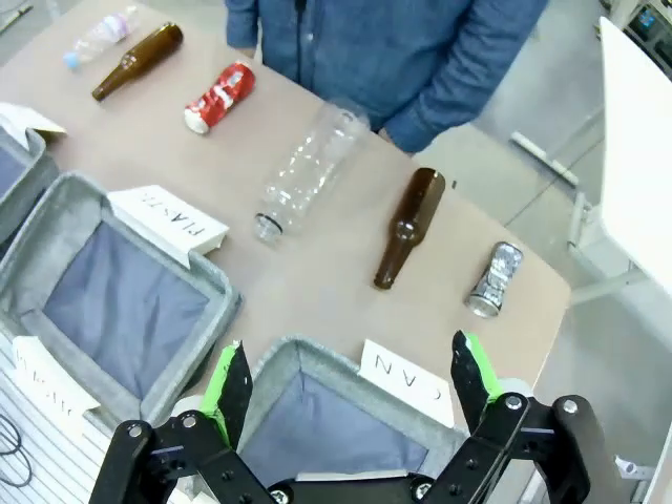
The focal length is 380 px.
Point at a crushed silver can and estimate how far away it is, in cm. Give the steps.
Location: (496, 279)
Endpoints: (482, 273), (508, 286)
Apparent span = sqrt((508 - 482)**2 + (286 - 273)**2) = 29 px
Physical span ~ 4.2 cm
Distance = focal length * physical span / apparent span = 380 * 4.2 / 29 = 55.0 cm
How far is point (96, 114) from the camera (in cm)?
51.7
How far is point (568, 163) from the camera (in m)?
1.75
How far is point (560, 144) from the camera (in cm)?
168.6
